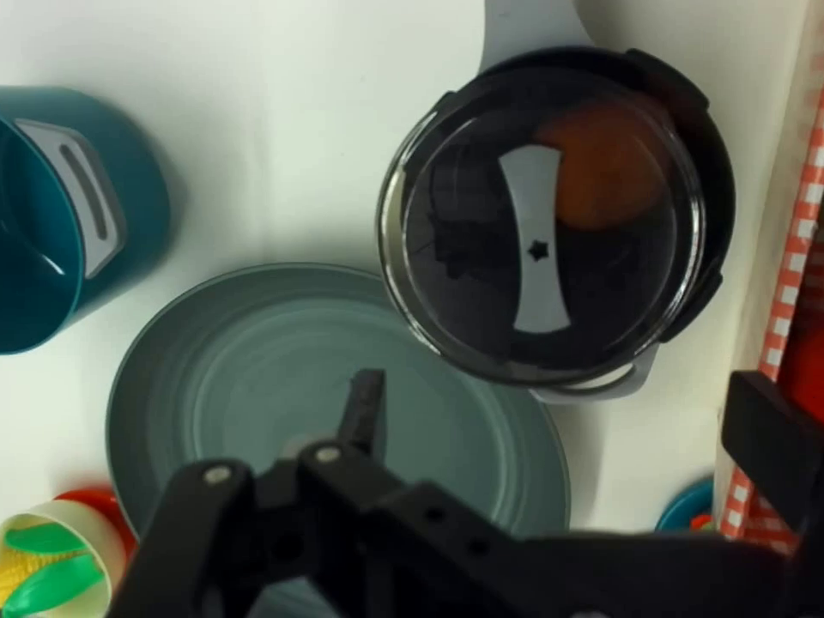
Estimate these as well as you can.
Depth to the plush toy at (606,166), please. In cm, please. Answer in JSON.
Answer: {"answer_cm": 21.0}
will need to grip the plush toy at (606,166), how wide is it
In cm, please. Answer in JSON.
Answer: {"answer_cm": 3.6}
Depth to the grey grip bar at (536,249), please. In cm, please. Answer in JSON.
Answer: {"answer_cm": 21.6}
